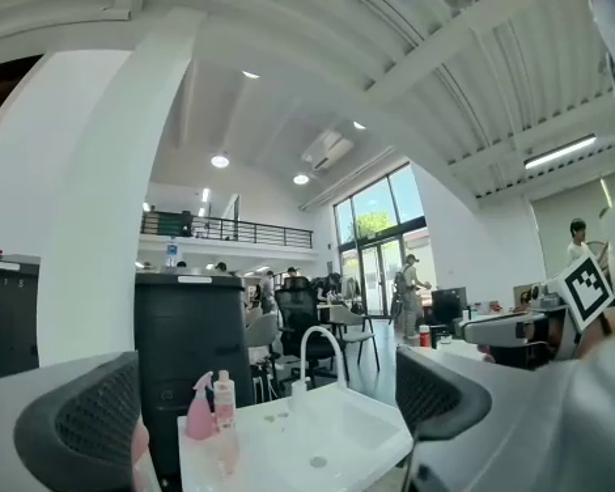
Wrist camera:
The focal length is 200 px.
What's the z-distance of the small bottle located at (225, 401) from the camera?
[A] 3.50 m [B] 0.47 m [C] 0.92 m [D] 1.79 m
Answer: [B]
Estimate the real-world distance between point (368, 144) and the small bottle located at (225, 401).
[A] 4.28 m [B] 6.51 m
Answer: [B]
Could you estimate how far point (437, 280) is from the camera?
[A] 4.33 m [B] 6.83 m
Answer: [A]
